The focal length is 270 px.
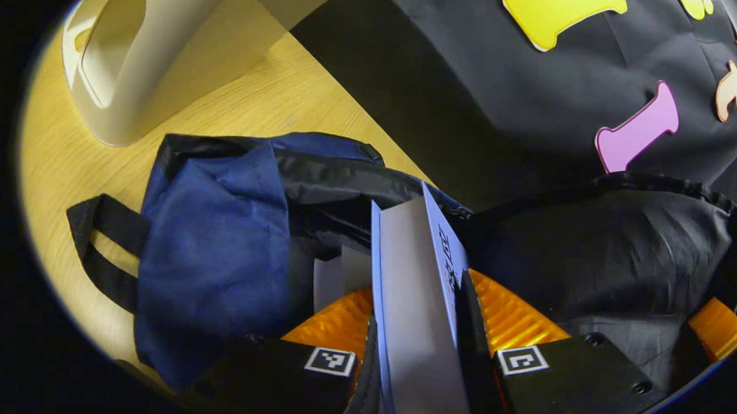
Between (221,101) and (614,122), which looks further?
(614,122)

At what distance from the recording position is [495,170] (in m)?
0.50

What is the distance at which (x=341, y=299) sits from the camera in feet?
0.43

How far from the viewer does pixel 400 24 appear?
34.3cm

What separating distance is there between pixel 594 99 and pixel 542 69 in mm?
140

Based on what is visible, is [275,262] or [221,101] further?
[221,101]

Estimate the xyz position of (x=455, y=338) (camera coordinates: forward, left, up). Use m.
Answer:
(0.098, -0.033, -0.066)

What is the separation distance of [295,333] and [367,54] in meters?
0.47

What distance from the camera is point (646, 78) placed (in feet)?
0.84

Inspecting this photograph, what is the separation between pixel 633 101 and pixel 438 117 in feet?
1.48

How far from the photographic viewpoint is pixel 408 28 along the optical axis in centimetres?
34.5

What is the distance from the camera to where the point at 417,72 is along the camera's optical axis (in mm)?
402

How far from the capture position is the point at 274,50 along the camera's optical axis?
1.067ft

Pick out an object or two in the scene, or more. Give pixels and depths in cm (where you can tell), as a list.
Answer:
- wooden table (256, 94): 27.5 cm
- cream bookshelf (172, 3)
- blue-covered book (420, 304): 11.3 cm
- navy schoolbag (221, 245): 14.4 cm

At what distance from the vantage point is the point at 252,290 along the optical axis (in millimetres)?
154

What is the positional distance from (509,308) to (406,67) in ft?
1.46

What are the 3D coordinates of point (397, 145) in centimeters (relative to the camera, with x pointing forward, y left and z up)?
(52.4, -5.6, 14.2)

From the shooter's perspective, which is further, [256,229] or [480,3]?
[480,3]
